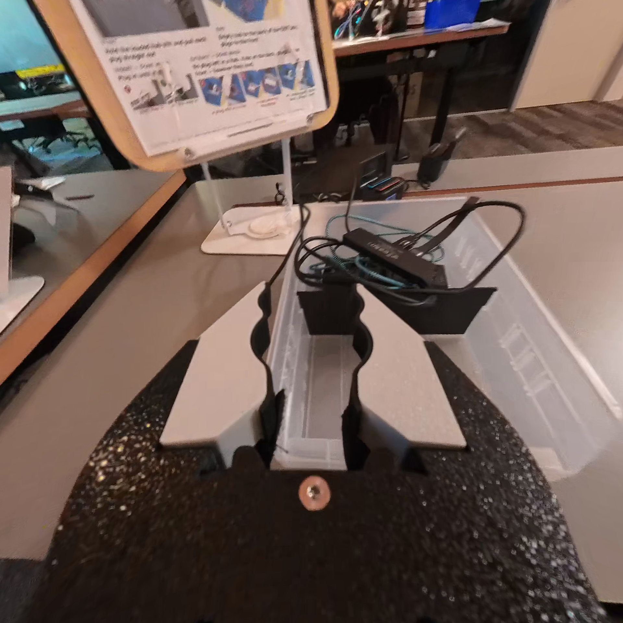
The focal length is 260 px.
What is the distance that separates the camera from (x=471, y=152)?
8.123 feet

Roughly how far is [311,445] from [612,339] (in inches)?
13.93

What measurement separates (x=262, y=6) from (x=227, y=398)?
1.633 ft

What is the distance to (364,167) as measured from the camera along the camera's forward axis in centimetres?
47.7

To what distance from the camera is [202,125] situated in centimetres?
35.4

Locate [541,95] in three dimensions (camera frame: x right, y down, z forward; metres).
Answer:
(2.724, -2.559, 3.097)

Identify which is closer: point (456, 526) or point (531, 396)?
point (456, 526)

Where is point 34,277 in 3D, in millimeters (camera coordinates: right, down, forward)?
(-409, -50, 386)

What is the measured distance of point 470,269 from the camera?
0.983 ft

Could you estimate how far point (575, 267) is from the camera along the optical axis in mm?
370

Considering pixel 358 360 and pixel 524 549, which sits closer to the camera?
pixel 524 549

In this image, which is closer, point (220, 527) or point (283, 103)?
point (220, 527)

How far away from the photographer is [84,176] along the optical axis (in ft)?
2.286

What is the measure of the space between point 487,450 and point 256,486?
5.3cm

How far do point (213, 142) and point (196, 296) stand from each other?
8.56 inches

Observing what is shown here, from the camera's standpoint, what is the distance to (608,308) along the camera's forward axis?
1.047 ft

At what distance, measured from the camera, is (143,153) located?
33.7 cm

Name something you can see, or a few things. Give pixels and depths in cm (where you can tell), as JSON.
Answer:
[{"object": "black divider", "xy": [434, 310]}, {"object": "black USB hub", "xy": [394, 259], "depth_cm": 27.5}, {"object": "teal braided cable", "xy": [384, 278]}, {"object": "black cable", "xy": [290, 249]}, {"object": "clear plastic bin", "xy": [505, 337]}, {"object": "sign board", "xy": [202, 67], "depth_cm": 33.2}]
